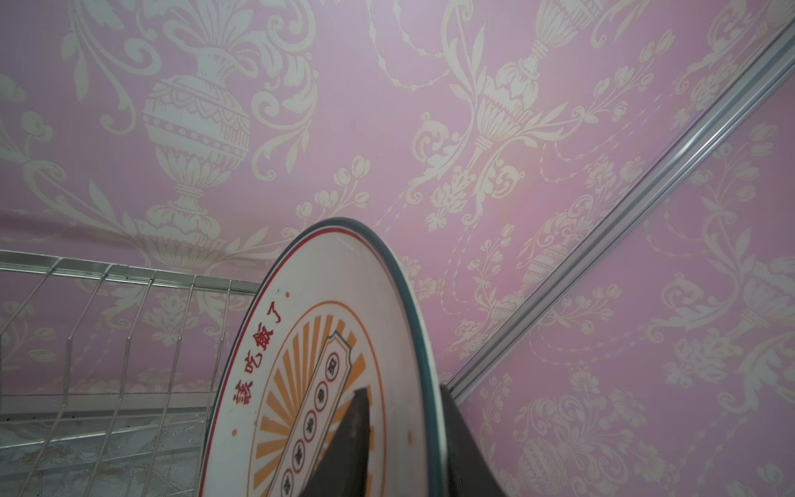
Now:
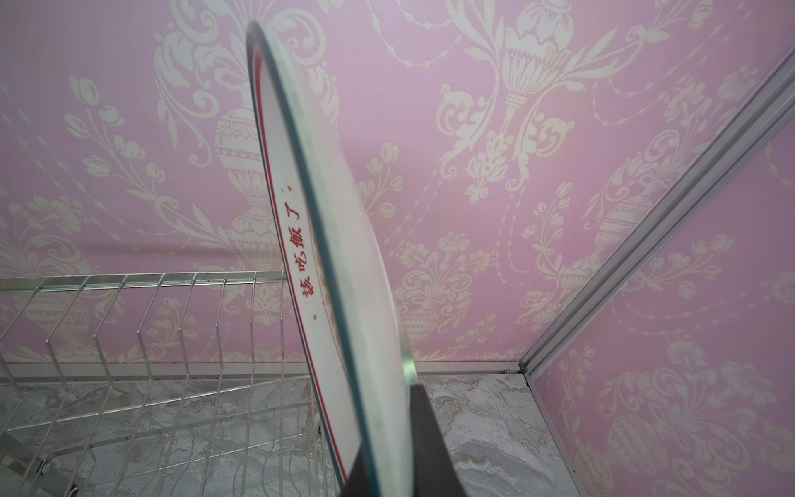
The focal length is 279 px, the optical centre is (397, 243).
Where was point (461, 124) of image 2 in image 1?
[434, 153]
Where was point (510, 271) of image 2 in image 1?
[451, 300]
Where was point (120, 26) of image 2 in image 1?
out of view
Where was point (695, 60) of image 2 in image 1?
[611, 144]
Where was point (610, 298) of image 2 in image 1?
[528, 331]
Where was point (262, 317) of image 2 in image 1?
[163, 335]
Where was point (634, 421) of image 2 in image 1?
[542, 444]
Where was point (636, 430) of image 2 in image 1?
[543, 452]
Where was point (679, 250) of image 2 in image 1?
[583, 294]
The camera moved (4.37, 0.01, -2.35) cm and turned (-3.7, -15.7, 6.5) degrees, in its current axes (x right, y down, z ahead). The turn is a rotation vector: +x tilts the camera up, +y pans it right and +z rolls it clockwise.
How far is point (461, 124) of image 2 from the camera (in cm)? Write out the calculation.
Match in image 1: (434, 153)
Lens distortion: small
Without the rotation = (434, 153) rotated by (3.7, 15.7, -6.5) degrees = (506, 116)
Disparity in x = 506 - 461 = 45 px
Pixels from centre = 506 - 397 = 109 px
Depth = (focal length * move right - pixels from centre * move ahead) / disparity = (279 * 4.37 - 109 * (-2.35)) / 45 = (1219.23 - (-256.15)) / 45 = 1475.38 / 45 = 32.8 cm
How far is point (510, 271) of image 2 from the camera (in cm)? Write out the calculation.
Match in image 1: (451, 300)
Lens distortion: small
Without the rotation = (451, 300) rotated by (3.7, 15.7, -6.5) degrees = (542, 275)
Disparity in x = 542 - 510 = 32 px
Pixels from centre = 542 - 397 = 145 px
Depth = (focal length * move right - pixels from centre * move ahead) / disparity = (279 * 4.37 - 145 * (-2.35)) / 32 = (1219.23 - (-340.75)) / 32 = 1559.98 / 32 = 48.7 cm
